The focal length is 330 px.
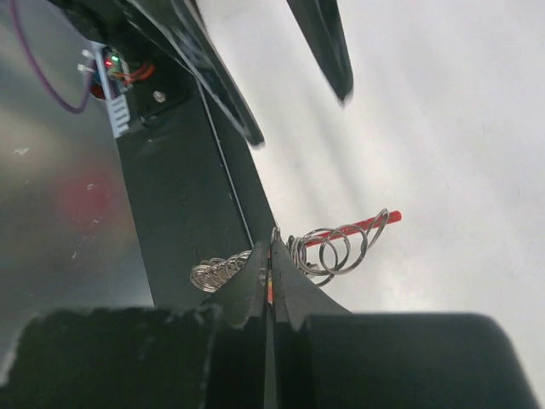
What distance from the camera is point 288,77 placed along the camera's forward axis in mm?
387

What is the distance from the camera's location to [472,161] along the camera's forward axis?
0.319 metres

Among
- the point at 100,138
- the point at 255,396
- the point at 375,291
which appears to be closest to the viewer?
the point at 255,396

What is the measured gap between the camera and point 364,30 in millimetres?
371

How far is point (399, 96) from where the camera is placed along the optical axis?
34.8 centimetres

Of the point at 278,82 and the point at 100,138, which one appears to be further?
the point at 100,138

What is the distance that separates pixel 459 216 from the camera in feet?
1.029

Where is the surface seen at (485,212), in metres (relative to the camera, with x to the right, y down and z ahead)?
(0.198, 0.003, 0.308)

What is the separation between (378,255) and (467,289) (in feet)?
0.271

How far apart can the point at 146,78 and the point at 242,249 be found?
26.3 cm

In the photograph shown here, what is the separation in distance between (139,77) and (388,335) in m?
0.484

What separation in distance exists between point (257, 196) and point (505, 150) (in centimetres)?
24.9

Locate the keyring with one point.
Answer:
[341,247]

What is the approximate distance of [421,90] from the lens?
343 millimetres

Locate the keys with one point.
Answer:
(217, 271)

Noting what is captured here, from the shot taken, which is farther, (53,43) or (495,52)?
(53,43)

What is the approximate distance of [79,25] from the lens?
350 mm

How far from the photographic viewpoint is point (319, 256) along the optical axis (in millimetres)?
338

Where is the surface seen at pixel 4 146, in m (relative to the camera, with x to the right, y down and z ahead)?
(-0.396, -0.091, 0.484)
